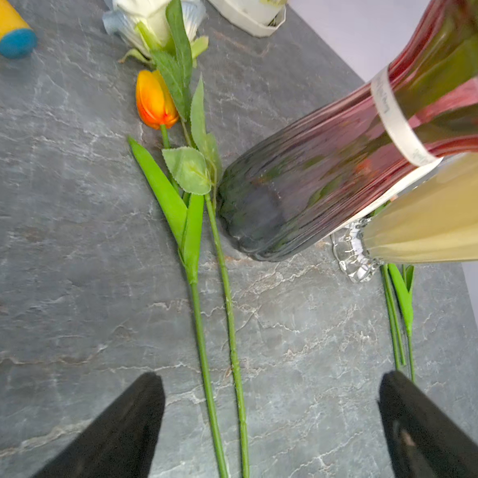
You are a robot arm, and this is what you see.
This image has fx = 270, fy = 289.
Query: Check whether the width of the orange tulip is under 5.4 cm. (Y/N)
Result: Y
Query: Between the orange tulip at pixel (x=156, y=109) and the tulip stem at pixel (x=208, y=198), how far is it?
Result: Roughly 7.8 cm
